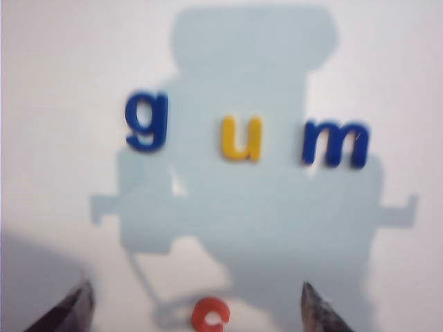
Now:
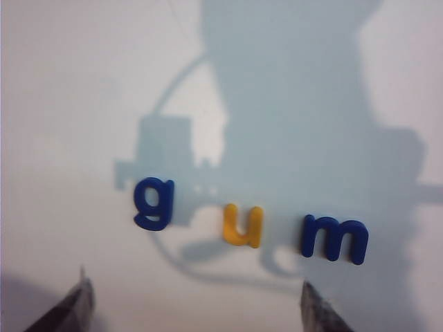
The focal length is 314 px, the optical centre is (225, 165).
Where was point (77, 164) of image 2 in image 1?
[63, 84]
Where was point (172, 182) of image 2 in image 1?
[165, 96]
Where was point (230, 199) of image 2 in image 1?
[227, 111]
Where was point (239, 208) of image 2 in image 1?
[237, 120]
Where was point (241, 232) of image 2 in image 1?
[241, 145]
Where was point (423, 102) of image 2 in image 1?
out of view
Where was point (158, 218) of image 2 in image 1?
[152, 135]
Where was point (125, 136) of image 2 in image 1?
[116, 49]
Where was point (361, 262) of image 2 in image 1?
[363, 165]
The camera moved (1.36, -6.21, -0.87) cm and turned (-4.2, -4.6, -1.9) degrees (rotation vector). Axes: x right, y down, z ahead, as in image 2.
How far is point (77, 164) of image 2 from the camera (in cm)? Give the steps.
Same point in image 1: (63, 84)
Lens distortion: small
With the camera's turn undone = (63, 84) rotated by (4.2, 4.6, 1.9) degrees = (94, 58)
Disparity in y = 58 − 164 = -106 px
Pixels from centre = 58 − 165 = -107 px
Depth = (focal length × move down − pixels from centre × move ahead) / disparity = (314 × (-6.21) − (-107) × (-0.87)) / (-106) = (-1949.94 − 93.09) / (-106) = -2043.03 / (-106) = 19.3 cm
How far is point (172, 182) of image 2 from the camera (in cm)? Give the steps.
Same point in image 1: (165, 96)
Lens distortion: small
With the camera's turn undone = (165, 96) rotated by (4.2, 4.6, 1.9) degrees = (193, 71)
Disparity in y = 71 − 182 = -111 px
Pixels from centre = 71 − 165 = -94 px
Depth = (focal length × move down − pixels from centre × move ahead) / disparity = (314 × (-6.21) − (-94) × (-0.87)) / (-111) = (-1949.94 − 81.78) / (-111) = -2031.72 / (-111) = 18.3 cm
